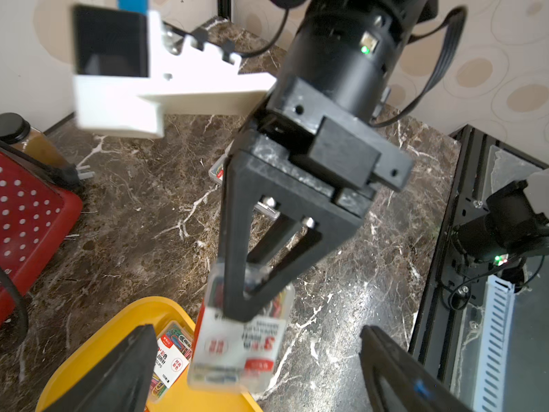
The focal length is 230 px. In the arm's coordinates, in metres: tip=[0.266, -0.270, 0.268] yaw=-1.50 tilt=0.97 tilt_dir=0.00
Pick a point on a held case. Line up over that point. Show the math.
Held case: pixel (236, 350)
Spot straight below the gripper: (250, 337)
Gap right in the image ≈ -0.006 m
Gap up in the image ≈ -0.007 m
Image right, in the arm's axes = (cos(yaw), sin(yaw)) = (cos(-1.50), sin(-1.50)) = (0.071, -0.997)
Image up, in the arm's axes = (-sin(yaw), cos(yaw)) = (0.997, 0.071)
Move = gap right × image right + gap up × image up = -0.006 × (0.071, -0.997) + (-0.007) × (0.997, 0.071) = (-0.007, 0.005) m
New position = tip + move = (0.266, -0.270) + (-0.007, 0.005) = (0.259, -0.265) m
Distance to move = √((-0.007)² + 0.005²) = 0.009 m
Lined up before moving (within 0.02 m)? 0.009 < 0.02, so yes
